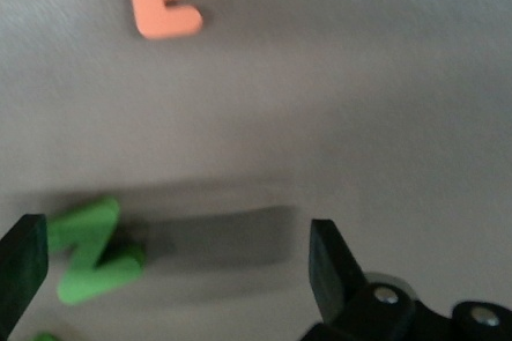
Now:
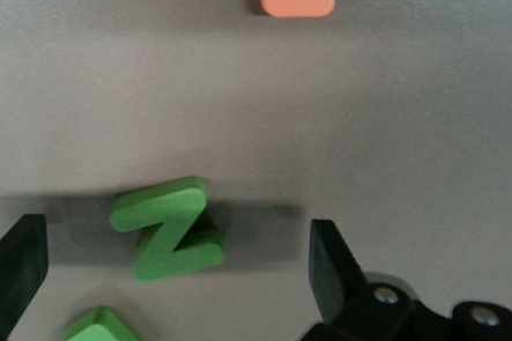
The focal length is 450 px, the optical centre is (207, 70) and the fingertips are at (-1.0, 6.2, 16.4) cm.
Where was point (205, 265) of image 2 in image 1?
[124, 282]
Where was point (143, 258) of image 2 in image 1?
[68, 279]
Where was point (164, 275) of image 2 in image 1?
[90, 294]
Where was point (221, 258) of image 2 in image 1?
[139, 274]
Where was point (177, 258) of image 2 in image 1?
[98, 277]
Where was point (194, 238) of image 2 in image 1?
[113, 255]
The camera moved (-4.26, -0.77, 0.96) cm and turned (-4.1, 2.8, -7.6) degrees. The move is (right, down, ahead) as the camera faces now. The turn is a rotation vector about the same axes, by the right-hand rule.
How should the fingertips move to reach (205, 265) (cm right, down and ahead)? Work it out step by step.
Match in image 1: (124, 282)
Lens distortion: small
With the camera's turn undone = (124, 282) rotated by (4.1, -2.8, 7.6) degrees = (79, 232)
Disparity in x = 79 − 205 = -126 px
Pixels from centre = 79 − 207 = -128 px
Depth = (focal length × move right − pixels from centre × move ahead) ÷ disparity = (450 × (-4.26) − (-128) × 0.96) ÷ (-126) = (-1917 − (-122.88)) ÷ (-126) = -1794.12 ÷ (-126) = 14.2 cm
Right of the camera = (x − centre x) × depth ÷ focal length = (205 − 207) × 14.2 ÷ 450 = -0.1 cm
Down from the camera = (y − centre y) × depth ÷ focal length = (265 − 70) × 14.2 ÷ 450 = 6.2 cm
Offset = (right, down, depth) − fingertips = (-0.1, 6.2, 14.2) − (-1.0, 6.2, 16.4) = (0.9, 0.0, -2.2) cm
Between the fingers? yes
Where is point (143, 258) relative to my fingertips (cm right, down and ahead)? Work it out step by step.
Match in image 1: (68, 279)
Lens distortion: small
With the camera's turn undone = (68, 279) rotated by (4.1, -2.8, 7.6) degrees = (24, 223)
Disparity in x = 24 − 143 = -119 px
Pixels from centre = 24 − 207 = -183 px
Depth = (focal length × move right − pixels from centre × move ahead) ÷ disparity = (450 × (-4.26) − (-183) × 0.96) ÷ (-119) = (-1917 − (-175.68)) ÷ (-119) = -1741.32 ÷ (-119) = 14.6 cm
Right of the camera = (x − centre x) × depth ÷ focal length = (143 − 207) × 14.6 ÷ 450 = -2.1 cm
Down from the camera = (y − centre y) × depth ÷ focal length = (258 − 70) × 14.6 ÷ 450 = 6.1 cm
Offset = (right, down, depth) − fingertips = (-2.1, 6.1, 14.6) − (-1.0, 6.2, 16.4) = (-1.1, -0.1, -1.8) cm
Between the fingers? yes
